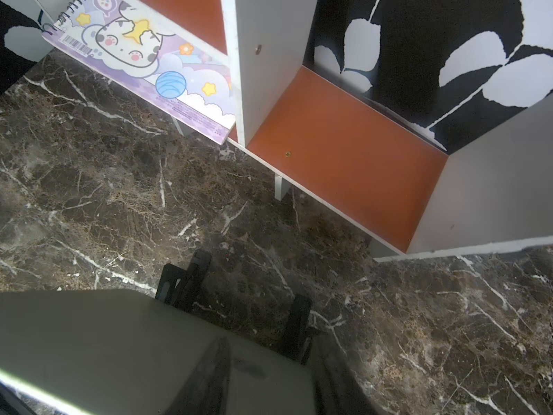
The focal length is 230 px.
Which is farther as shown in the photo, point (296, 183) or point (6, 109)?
point (6, 109)

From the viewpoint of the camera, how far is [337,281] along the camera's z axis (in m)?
0.397

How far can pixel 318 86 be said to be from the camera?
1.105 feet

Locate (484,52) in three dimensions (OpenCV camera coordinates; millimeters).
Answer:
(294, -204, 346)

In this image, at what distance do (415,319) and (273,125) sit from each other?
14.74 inches

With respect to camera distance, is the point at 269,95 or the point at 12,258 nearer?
the point at 269,95

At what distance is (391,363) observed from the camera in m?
0.375

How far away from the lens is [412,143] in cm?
33.0

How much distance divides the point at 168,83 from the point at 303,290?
0.352 meters

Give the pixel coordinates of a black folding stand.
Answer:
(183,280)

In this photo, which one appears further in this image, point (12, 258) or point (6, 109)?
point (6, 109)

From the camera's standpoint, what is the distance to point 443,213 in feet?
0.904

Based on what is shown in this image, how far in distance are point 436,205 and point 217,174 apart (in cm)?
33.4

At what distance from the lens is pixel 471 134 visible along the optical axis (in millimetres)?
444

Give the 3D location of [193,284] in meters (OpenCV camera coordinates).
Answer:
(-0.134, 0.115, 0.364)

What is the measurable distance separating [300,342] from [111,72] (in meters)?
0.451

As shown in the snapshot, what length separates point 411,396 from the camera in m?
0.367

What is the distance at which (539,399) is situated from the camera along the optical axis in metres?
0.385
